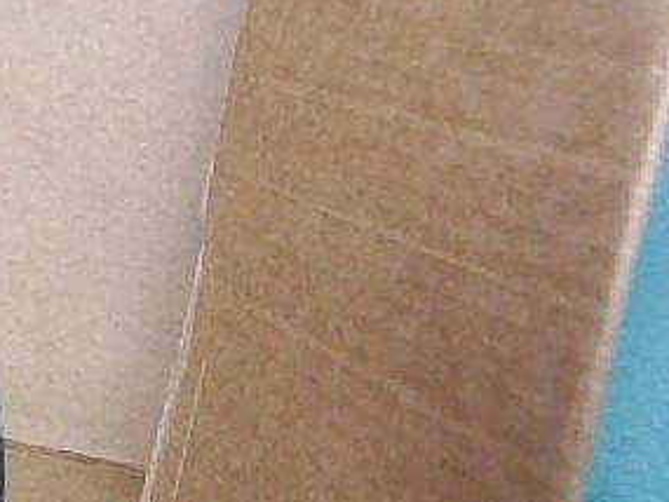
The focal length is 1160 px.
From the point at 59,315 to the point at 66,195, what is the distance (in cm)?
2.6

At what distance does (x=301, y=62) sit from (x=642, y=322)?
0.321 ft

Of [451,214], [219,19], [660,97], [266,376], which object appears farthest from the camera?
[219,19]

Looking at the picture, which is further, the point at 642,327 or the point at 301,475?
the point at 642,327

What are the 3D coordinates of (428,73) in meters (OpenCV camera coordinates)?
(0.014, -0.026, 0.167)

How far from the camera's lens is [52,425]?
26.3 cm

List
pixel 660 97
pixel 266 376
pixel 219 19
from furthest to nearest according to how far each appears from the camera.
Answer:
pixel 219 19 → pixel 266 376 → pixel 660 97

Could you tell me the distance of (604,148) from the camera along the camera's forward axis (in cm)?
13.8

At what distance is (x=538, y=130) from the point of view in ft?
0.486

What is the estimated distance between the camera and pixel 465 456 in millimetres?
157

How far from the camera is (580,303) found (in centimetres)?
14.1

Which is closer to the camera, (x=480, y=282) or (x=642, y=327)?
(x=480, y=282)

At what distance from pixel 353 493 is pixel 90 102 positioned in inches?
4.50

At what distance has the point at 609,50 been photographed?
0.138 metres

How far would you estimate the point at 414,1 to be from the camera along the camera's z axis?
17.2 centimetres

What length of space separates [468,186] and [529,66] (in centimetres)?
1.9

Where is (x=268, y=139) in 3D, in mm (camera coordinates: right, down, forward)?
(-12, -20, 205)

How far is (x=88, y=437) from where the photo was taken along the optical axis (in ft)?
0.863

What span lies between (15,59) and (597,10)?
0.494 ft

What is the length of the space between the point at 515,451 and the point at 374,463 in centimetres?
3.0

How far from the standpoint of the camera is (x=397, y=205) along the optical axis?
17.2cm

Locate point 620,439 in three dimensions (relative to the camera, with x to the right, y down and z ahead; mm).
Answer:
(61, 40, 250)

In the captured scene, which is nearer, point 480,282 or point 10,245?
point 480,282
